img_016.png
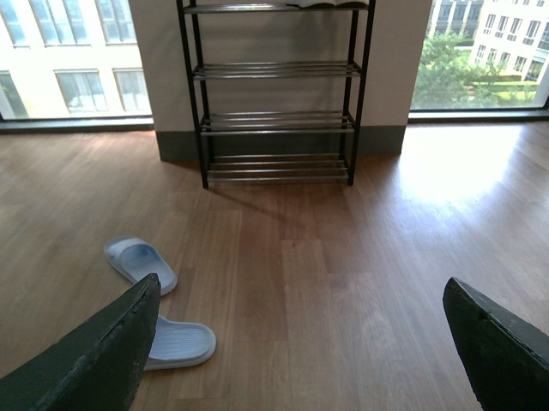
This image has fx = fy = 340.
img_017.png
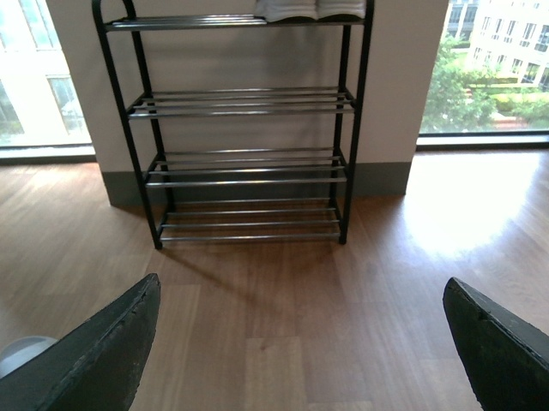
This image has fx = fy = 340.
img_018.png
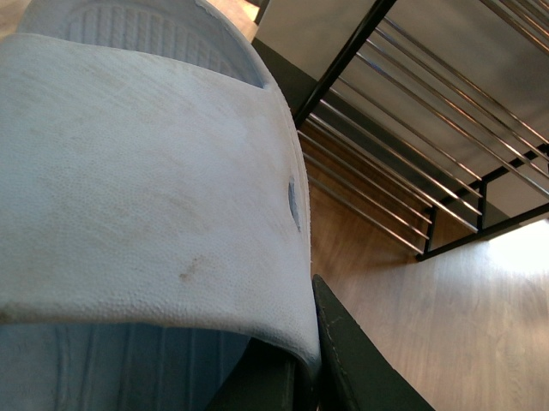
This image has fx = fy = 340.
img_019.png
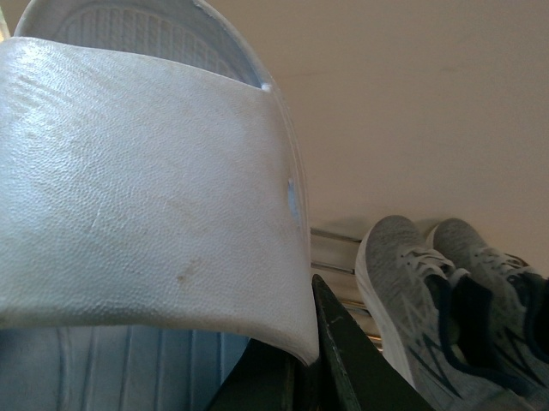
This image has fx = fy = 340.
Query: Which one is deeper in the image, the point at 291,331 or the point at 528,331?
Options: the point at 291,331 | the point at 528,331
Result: the point at 528,331
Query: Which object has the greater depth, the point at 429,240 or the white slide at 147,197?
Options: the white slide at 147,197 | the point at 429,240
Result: the point at 429,240
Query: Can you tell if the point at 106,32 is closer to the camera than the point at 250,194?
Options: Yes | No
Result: No
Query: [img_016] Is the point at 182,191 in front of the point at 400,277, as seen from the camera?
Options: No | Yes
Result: No
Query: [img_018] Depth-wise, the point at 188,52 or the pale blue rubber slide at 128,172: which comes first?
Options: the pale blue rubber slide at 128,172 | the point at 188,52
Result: the pale blue rubber slide at 128,172
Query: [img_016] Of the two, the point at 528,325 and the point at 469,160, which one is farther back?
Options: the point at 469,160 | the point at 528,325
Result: the point at 469,160
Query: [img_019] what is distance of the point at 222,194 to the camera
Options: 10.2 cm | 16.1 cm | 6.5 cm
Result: 6.5 cm
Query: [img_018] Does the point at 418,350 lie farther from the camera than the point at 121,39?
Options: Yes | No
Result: Yes
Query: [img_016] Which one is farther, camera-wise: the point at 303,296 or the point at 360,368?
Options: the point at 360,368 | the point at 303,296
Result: the point at 303,296
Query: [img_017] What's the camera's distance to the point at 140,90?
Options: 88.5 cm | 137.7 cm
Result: 88.5 cm
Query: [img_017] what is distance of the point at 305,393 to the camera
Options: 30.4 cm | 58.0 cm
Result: 58.0 cm
